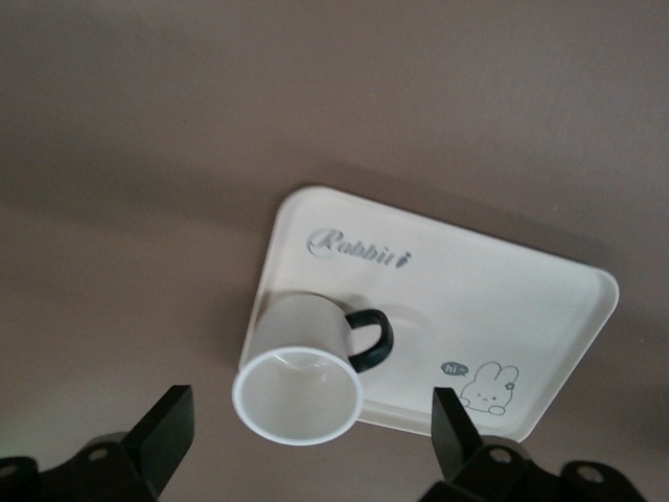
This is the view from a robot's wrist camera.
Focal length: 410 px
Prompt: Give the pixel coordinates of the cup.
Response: column 304, row 366

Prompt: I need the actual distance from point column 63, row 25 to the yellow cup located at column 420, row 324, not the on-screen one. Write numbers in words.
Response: No yellow cup in this image

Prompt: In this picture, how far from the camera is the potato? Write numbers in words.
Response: Not in view

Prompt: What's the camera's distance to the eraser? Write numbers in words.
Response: No eraser in view

